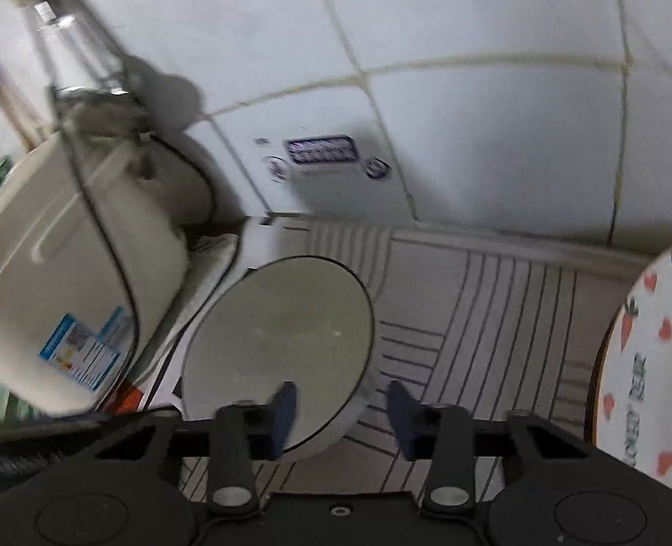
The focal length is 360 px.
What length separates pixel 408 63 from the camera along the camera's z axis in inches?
7.55

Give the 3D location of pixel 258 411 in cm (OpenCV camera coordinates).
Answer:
(-2.1, 3.6, 9.2)

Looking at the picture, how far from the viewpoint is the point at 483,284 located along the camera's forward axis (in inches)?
8.92

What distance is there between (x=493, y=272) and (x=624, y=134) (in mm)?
127

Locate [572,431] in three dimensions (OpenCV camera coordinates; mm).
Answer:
(122, 78, 149)

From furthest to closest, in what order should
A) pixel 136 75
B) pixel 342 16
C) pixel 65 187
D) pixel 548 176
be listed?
pixel 136 75
pixel 65 187
pixel 548 176
pixel 342 16

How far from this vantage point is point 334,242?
301 millimetres

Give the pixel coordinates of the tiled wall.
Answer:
[444,112]

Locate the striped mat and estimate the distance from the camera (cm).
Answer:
[484,311], 21.5 cm

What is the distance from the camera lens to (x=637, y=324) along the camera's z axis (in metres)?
0.136

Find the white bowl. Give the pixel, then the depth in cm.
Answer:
(278, 343), 18.6 cm

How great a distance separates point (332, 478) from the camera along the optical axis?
0.185 m

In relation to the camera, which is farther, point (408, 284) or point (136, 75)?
point (136, 75)

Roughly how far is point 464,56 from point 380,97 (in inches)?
2.54

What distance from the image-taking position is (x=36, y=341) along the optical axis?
0.739 feet

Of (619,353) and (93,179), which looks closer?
(619,353)

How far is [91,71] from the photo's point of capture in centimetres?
27.2

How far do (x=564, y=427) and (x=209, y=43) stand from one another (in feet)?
1.114

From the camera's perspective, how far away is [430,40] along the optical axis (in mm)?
174

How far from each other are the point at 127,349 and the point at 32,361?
0.312ft

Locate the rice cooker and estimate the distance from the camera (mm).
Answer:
(49, 281), 228 mm
